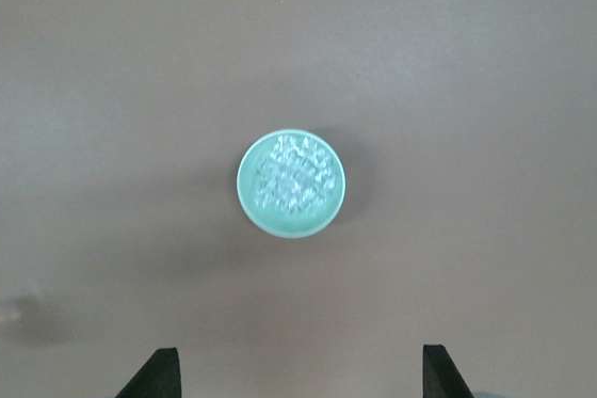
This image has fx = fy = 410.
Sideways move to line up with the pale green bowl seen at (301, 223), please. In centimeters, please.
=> Looks like 2.1 cm left.
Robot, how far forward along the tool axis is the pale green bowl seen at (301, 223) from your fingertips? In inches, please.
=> Roughly 14.8 in.
